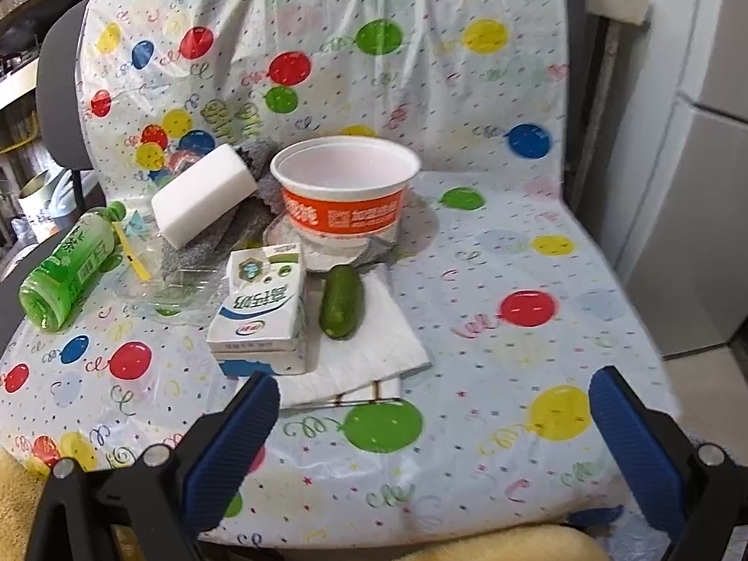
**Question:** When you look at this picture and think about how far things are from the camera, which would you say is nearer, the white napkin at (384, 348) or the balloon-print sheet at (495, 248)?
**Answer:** white napkin

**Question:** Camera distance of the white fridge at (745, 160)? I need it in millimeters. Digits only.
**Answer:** 429

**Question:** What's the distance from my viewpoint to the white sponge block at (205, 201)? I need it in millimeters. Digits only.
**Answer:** 300

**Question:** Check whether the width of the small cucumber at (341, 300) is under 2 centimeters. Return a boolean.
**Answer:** False

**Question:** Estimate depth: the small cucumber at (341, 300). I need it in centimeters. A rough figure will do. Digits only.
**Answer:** 29

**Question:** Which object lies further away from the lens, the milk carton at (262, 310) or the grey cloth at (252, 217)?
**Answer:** grey cloth

